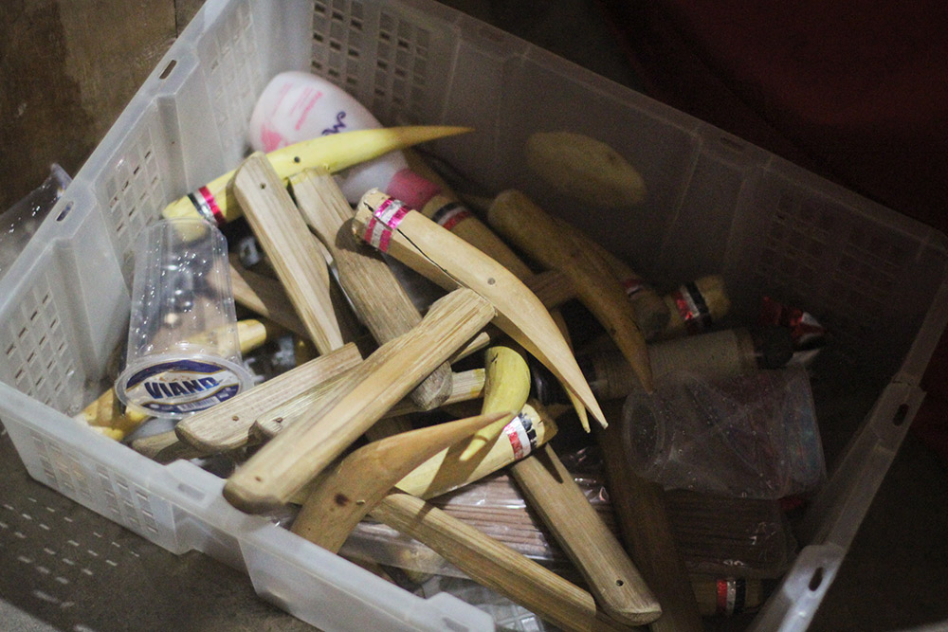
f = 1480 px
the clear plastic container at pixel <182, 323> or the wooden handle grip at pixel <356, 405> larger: wooden handle grip
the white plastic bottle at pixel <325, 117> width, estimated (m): 0.05
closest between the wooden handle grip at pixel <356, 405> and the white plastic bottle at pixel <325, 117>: wooden handle grip
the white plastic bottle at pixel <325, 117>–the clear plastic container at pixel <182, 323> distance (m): 0.15
